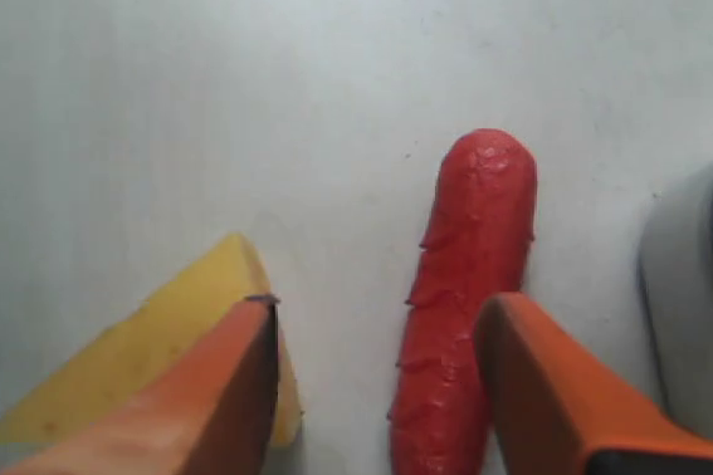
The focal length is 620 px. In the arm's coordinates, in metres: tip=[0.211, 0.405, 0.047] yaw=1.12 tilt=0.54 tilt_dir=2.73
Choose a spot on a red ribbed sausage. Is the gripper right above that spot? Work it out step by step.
Red ribbed sausage: pixel (473, 278)
Going straight down, the gripper lands at: (386, 323)
Error right in the picture ≈ 0.020 m
Error up in the picture ≈ 0.013 m
Picture right, in the arm's axes = (cos(yaw), sin(yaw)) = (cos(1.12), sin(1.12)) = (0.436, 0.900)
Picture up, in the arm's axes = (-sin(yaw), cos(yaw)) = (-0.900, 0.436)
Move = error right × picture right + error up × picture up = 0.020 × (0.436, 0.900) + 0.013 × (-0.900, 0.436) = (-0.003, 0.024) m
Goal = tip + move = (0.211, 0.405) + (-0.003, 0.024) = (0.208, 0.429) m
Distance to move = √((-0.003)² + 0.024²) = 0.024 m
Lined up (within 0.02 m)? 0.024 ≥ 0.02, so no
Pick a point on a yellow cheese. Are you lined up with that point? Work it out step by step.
Yellow cheese: pixel (176, 339)
Going straight down, the gripper lands at: (386, 323)
Error right in the picture ≈ -0.050 m
Error up in the picture ≈ -0.003 m
Picture right, in the arm's axes = (cos(yaw), sin(yaw)) = (cos(1.12), sin(1.12)) = (0.436, 0.900)
Picture up, in the arm's axes = (-sin(yaw), cos(yaw)) = (-0.900, 0.436)
Move = error right × picture right + error up × picture up = -0.050 × (0.436, 0.900) + (-0.003) × (-0.900, 0.436) = (-0.019, -0.046) m
Goal = tip + move = (0.211, 0.405) + (-0.019, -0.046) = (0.192, 0.359) m
Distance to move = √((-0.019)² + (-0.046)²) = 0.050 m
Lined up (within 0.02 m)? 0.050 ≥ 0.02, so no
